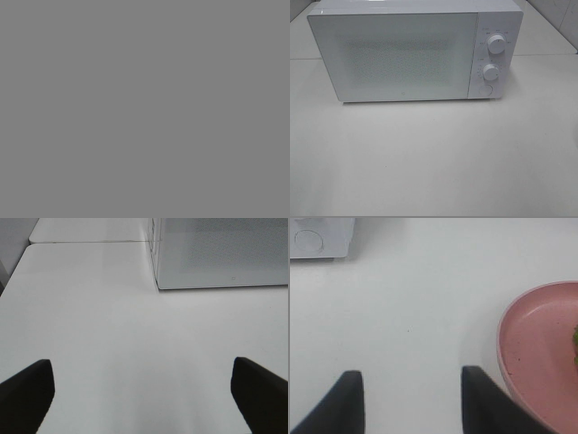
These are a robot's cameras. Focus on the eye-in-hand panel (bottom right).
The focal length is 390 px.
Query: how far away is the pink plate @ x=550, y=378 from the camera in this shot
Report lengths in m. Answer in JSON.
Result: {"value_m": 0.411}
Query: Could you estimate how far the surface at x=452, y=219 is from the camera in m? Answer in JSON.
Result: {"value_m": 0.596}
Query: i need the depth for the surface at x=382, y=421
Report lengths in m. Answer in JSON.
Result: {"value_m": 0.387}
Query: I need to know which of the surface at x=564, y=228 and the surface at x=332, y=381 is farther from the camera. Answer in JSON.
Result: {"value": "surface at x=564, y=228"}
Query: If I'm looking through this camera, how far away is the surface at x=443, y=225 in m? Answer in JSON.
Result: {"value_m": 0.586}
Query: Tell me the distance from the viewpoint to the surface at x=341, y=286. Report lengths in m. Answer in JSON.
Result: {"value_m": 0.500}
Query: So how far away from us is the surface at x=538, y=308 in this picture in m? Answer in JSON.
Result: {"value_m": 0.464}
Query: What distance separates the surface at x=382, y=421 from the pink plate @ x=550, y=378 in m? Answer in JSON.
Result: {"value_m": 0.172}
